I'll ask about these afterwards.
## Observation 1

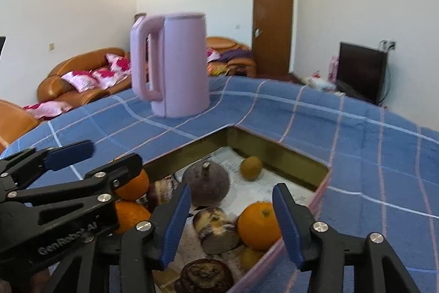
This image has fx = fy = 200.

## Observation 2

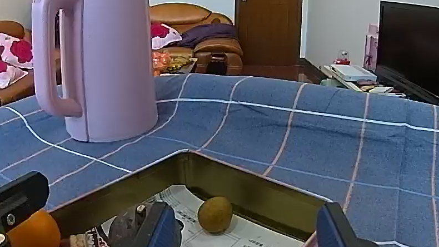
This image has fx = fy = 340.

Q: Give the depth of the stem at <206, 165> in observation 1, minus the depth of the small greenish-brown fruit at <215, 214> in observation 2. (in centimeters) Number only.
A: -7.7
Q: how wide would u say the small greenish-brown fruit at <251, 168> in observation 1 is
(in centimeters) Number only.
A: 2.8
